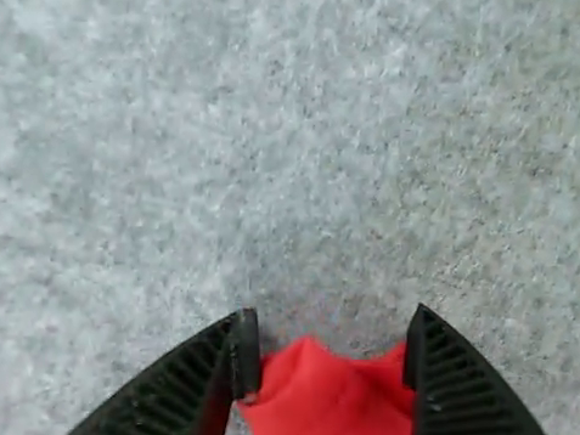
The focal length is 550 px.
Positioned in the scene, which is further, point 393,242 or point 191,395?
point 393,242

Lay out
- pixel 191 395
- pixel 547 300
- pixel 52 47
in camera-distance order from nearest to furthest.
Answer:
1. pixel 191 395
2. pixel 52 47
3. pixel 547 300

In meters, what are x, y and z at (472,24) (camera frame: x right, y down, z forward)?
(0.043, -0.045, 0.133)

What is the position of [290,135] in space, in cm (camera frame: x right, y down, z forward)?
(0.0, -1.9, 12.8)

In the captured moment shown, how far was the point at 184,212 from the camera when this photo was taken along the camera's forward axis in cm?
12.6

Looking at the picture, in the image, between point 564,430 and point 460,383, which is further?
point 564,430

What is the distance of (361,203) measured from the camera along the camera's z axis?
133 mm

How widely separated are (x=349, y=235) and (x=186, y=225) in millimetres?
39

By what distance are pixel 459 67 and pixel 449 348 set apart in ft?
0.217

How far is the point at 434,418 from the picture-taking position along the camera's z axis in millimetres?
91

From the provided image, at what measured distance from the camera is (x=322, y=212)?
0.131 metres

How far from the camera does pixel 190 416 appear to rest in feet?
0.306

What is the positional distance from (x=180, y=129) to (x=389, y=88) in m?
0.049

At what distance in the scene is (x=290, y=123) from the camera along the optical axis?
5.04 inches

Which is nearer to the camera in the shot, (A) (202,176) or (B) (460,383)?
(B) (460,383)

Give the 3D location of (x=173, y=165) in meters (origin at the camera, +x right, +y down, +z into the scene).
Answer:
(-0.026, -0.012, 0.125)

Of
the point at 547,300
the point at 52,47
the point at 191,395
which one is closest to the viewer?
the point at 191,395

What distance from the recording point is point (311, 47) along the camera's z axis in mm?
127

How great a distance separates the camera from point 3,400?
124 millimetres

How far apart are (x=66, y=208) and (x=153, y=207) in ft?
0.062

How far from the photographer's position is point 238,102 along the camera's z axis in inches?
4.95
